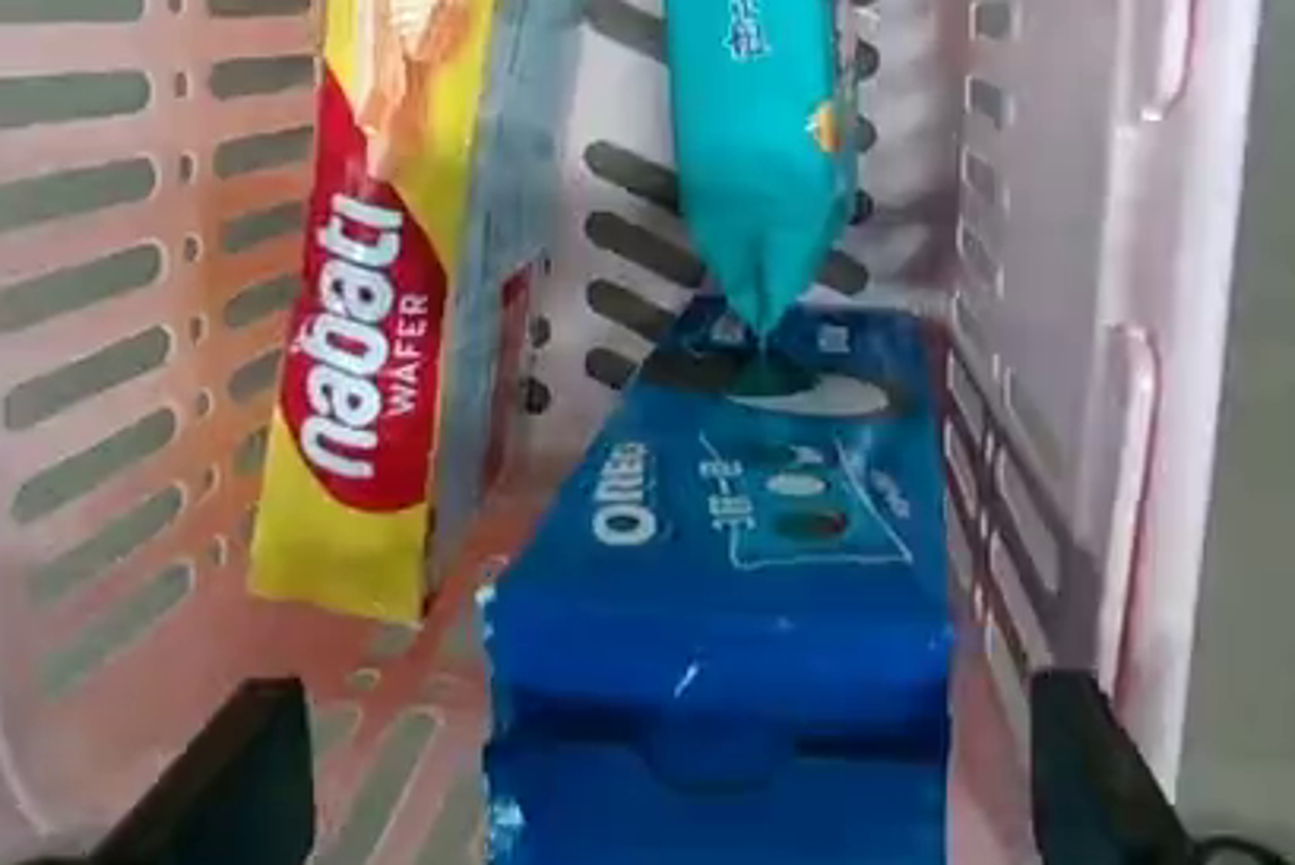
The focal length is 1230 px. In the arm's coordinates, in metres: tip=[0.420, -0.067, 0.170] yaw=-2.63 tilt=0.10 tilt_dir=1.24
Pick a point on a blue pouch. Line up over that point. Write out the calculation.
Blue pouch: at (729, 704)
Where the gripper would land: (680, 682)
Offset right in the picture ≈ 0.007 m
Offset up in the picture ≈ 0.000 m
Picture right, in the arm's axes = (cos(yaw), sin(yaw)) = (cos(-2.63), sin(-2.63)) = (-0.872, -0.490)
Picture up, in the arm's axes = (-sin(yaw), cos(yaw)) = (0.490, -0.872)
Move = offset right × picture right + offset up × picture up = 0.007 × (-0.872, -0.490) + 0.000 × (0.490, -0.872) = (-0.006, -0.003) m
Goal = tip + move = (0.420, -0.067) + (-0.006, -0.003) = (0.414, -0.070) m
Distance to move = √((-0.006)² + (-0.003)²) = 0.007 m
Lined up before moving (within 0.02 m)? 0.007 < 0.02, so yes
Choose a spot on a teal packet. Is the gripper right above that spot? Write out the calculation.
Teal packet: at (761, 11)
Where the gripper would land: (680, 682)
Offset right in the picture ≈ 0.003 m
Offset up in the picture ≈ 0.084 m
Picture right, in the arm's axes = (cos(yaw), sin(yaw)) = (cos(-2.63), sin(-2.63)) = (-0.872, -0.490)
Picture up, in the arm's axes = (-sin(yaw), cos(yaw)) = (0.490, -0.872)
Move = offset right × picture right + offset up × picture up = 0.003 × (-0.872, -0.490) + 0.084 × (0.490, -0.872) = (0.039, -0.075) m
Goal = tip + move = (0.420, -0.067) + (0.039, -0.075) = (0.459, -0.142) m
Distance to move = √(0.039² + (-0.075)²) = 0.085 m
Lined up (within 0.02 m)? 0.085 ≥ 0.02, so no
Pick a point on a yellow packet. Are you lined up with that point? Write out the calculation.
Yellow packet: at (413, 93)
Where the gripper would land: (680, 682)
Offset right in the picture ≈ -0.054 m
Offset up in the picture ≈ 0.071 m
Picture right, in the arm's axes = (cos(yaw), sin(yaw)) = (cos(-2.63), sin(-2.63)) = (-0.872, -0.490)
Picture up, in the arm's axes = (-sin(yaw), cos(yaw)) = (0.490, -0.872)
Move = offset right × picture right + offset up × picture up = -0.054 × (-0.872, -0.490) + 0.071 × (0.490, -0.872) = (0.082, -0.035) m
Goal = tip + move = (0.420, -0.067) + (0.082, -0.035) = (0.502, -0.102) m
Distance to move = √(0.082² + (-0.035)²) = 0.089 m
Lined up (within 0.02 m)? 0.089 ≥ 0.02, so no
